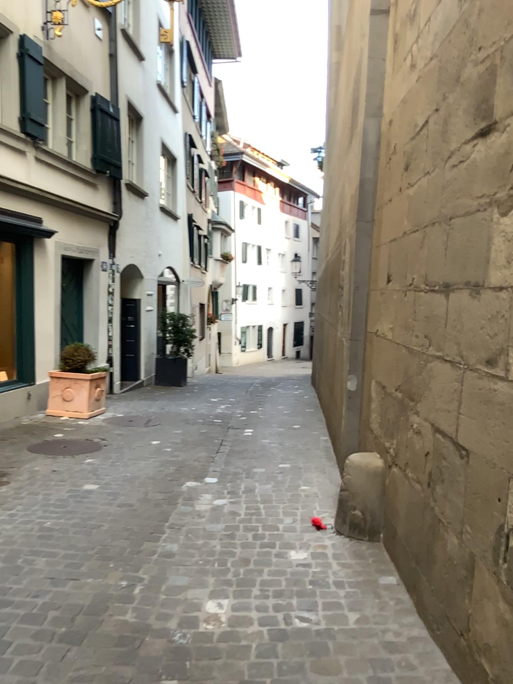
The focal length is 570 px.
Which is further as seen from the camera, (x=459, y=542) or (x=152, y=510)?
(x=152, y=510)

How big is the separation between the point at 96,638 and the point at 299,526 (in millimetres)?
1531

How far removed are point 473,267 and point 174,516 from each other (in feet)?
8.11

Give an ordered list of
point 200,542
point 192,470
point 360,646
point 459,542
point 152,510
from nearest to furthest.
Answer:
point 459,542, point 360,646, point 200,542, point 152,510, point 192,470

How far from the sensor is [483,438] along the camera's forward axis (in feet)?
6.35

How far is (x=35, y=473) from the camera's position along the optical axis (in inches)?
171

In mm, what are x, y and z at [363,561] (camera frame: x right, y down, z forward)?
(575, 1206, 3014)

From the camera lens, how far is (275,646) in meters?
2.22

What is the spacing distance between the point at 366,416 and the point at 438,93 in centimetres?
225

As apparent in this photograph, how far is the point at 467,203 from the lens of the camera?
7.18 feet

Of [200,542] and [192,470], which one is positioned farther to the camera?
[192,470]

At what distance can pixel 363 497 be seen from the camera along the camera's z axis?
11.1 feet

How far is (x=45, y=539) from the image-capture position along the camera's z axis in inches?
125

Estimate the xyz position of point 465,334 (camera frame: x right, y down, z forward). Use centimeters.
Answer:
(79, 0, 214)

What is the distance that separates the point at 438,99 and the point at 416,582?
221 cm

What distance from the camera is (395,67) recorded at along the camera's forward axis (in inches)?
147

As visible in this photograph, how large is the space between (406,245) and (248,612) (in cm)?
202

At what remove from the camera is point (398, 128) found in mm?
3557

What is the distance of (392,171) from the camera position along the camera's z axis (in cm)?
366

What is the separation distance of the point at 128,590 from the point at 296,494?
5.63ft

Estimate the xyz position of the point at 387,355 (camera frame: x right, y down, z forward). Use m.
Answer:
(0.82, 0.13, 3.52)

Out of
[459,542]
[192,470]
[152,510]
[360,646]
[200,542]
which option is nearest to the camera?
[459,542]

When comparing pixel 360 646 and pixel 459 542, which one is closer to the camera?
pixel 459 542
